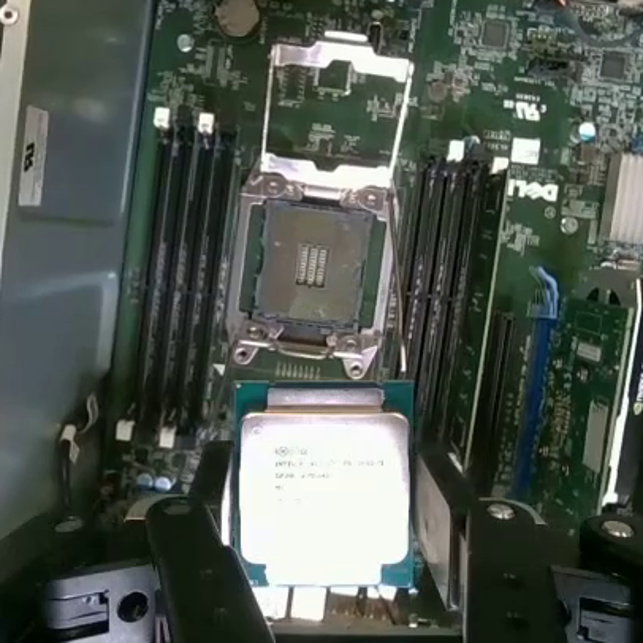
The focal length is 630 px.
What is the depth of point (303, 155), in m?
0.301
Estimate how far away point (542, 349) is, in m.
0.297
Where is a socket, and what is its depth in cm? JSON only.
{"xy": [315, 271], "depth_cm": 30.1}
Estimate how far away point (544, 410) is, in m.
0.290
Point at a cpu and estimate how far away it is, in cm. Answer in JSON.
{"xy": [322, 491], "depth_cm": 15.3}
